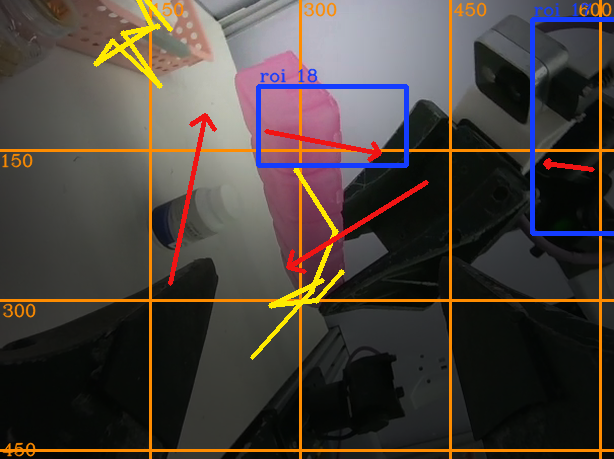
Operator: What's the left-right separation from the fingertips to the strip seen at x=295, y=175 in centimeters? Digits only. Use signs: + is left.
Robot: 1
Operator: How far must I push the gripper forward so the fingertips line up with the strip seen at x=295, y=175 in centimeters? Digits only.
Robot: 2
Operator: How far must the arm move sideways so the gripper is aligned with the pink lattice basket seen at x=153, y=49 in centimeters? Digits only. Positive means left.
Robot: 19
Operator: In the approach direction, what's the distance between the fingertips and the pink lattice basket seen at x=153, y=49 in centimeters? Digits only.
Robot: 34
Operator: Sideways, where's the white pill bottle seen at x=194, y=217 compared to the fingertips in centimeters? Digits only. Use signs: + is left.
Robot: 13
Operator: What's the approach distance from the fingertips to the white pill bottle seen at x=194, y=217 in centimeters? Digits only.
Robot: 17
